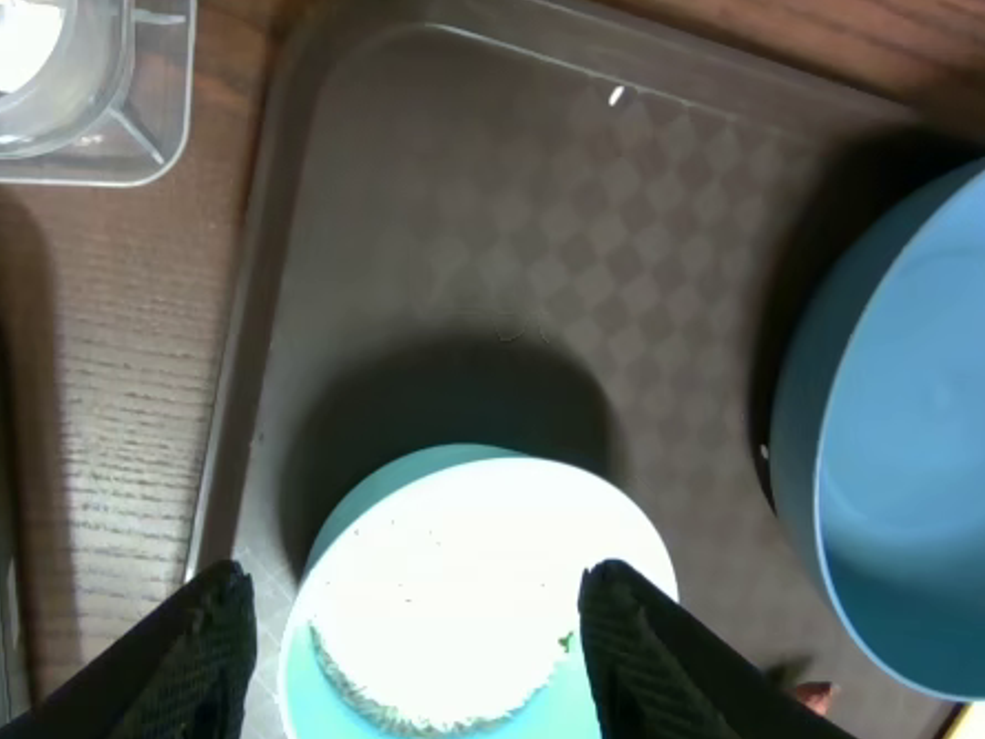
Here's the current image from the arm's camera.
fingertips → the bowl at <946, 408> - 29.0 cm.
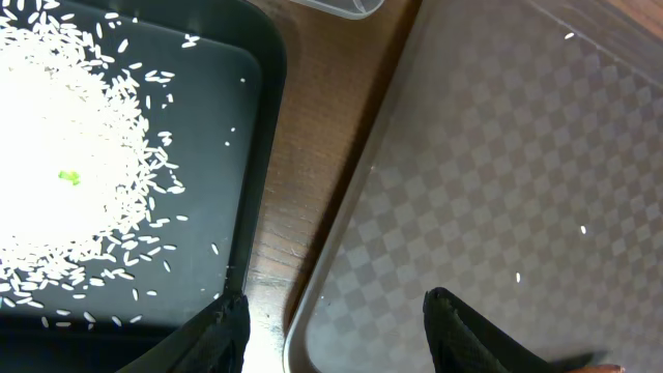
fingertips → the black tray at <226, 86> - 13.2 cm.
